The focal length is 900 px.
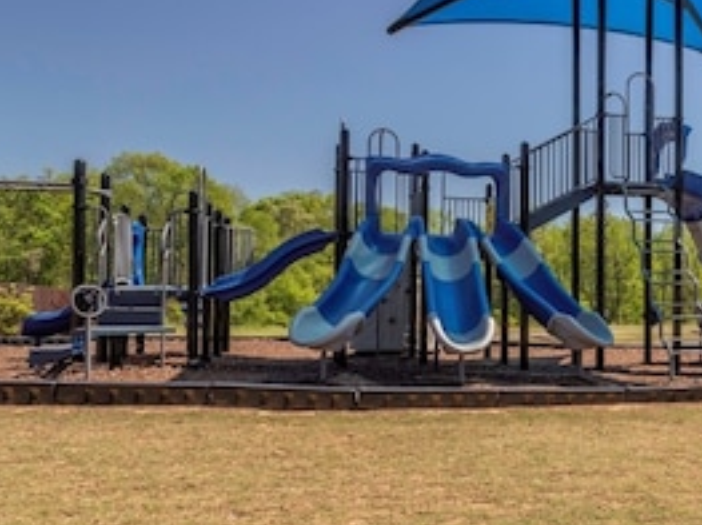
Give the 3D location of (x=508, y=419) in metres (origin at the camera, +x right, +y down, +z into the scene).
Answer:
(1.39, 1.37, 7.86)

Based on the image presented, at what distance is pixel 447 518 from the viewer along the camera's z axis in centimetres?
462

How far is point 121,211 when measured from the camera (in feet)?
43.0

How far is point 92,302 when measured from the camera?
10.8m

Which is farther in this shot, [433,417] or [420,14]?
[420,14]

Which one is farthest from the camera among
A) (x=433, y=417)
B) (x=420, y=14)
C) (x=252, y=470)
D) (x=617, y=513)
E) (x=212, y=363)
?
(x=420, y=14)

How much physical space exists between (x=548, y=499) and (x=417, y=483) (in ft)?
2.79

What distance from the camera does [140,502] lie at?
17.0 feet

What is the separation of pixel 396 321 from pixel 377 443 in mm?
6658

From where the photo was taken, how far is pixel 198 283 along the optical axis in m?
12.5

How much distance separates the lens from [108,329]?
11359 millimetres

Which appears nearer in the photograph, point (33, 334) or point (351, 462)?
point (351, 462)

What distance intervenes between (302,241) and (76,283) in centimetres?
265

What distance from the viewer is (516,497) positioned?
5031 mm

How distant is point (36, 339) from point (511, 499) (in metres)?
11.0

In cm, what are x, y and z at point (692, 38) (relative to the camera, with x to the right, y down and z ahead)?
(638, -422, 1591)

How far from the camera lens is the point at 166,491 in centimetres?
543

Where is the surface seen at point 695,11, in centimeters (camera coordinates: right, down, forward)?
(584, -429, 1442)

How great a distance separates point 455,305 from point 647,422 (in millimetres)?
3240

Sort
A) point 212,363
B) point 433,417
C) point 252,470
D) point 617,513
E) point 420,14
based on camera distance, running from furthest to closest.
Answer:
point 420,14 → point 212,363 → point 433,417 → point 252,470 → point 617,513

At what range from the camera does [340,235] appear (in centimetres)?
1147

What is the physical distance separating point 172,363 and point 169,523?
8.01m
